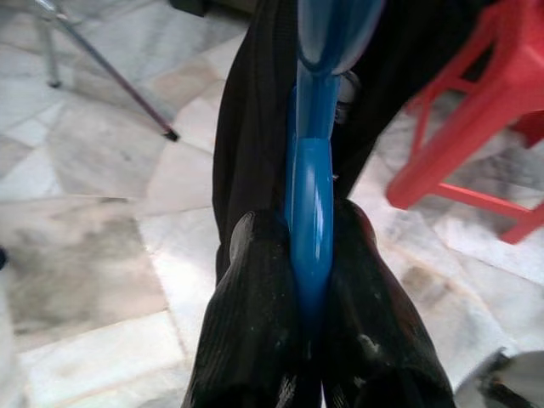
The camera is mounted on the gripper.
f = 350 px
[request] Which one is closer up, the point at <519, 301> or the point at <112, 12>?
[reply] the point at <519, 301>
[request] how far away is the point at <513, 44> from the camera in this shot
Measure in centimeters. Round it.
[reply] 53 centimetres
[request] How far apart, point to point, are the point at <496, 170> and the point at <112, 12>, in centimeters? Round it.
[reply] 122 centimetres
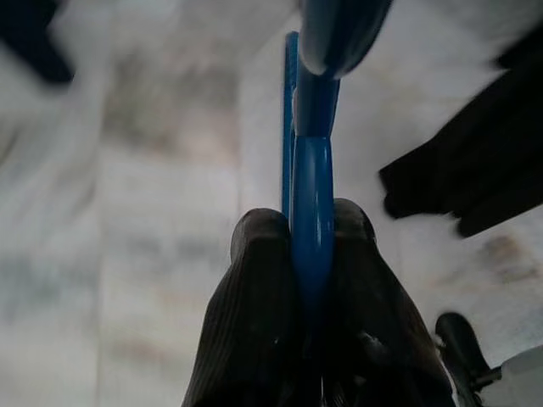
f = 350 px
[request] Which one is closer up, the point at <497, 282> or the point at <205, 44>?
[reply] the point at <497, 282>
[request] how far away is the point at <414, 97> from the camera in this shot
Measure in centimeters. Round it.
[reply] 81 centimetres
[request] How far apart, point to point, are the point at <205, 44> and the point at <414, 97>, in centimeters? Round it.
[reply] 51 centimetres
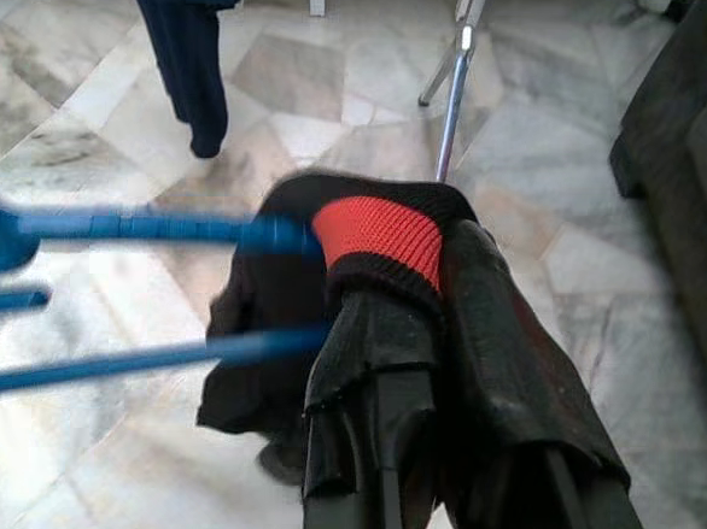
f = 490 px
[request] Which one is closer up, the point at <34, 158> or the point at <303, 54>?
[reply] the point at <34, 158>
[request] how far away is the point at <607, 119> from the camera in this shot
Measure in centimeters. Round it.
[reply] 116 centimetres
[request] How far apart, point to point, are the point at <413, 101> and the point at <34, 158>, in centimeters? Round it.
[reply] 83 centimetres
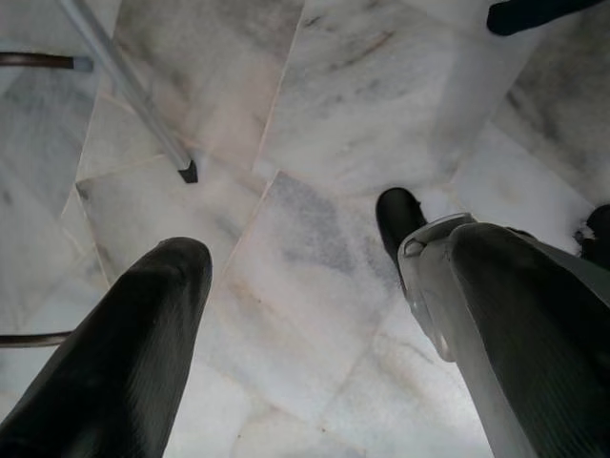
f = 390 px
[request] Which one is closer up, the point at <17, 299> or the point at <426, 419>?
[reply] the point at <426, 419>
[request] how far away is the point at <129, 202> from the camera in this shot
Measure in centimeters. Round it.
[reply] 66 centimetres
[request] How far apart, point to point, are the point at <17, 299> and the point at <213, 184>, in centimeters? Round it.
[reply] 44 centimetres
